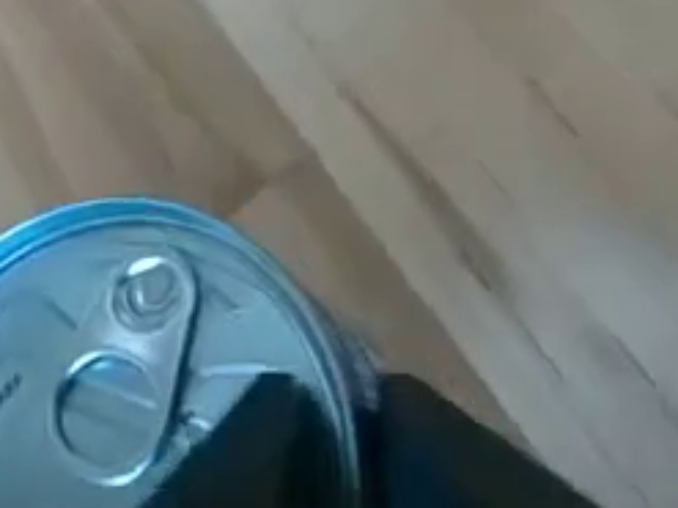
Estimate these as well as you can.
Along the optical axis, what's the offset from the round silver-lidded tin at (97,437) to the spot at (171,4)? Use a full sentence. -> Seen from the camera, the spot at (171,4) lies further off than the round silver-lidded tin at (97,437) by about 5 cm.
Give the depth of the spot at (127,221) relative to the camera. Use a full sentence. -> Measured from the camera, the spot at (127,221) is 12 cm away.
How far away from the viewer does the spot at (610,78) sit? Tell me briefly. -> The depth of the spot at (610,78) is 12 cm.
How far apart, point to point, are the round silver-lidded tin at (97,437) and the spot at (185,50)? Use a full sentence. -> Going straight from the round silver-lidded tin at (97,437) to the spot at (185,50) covers 7 cm.
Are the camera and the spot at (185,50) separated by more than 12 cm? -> Yes.
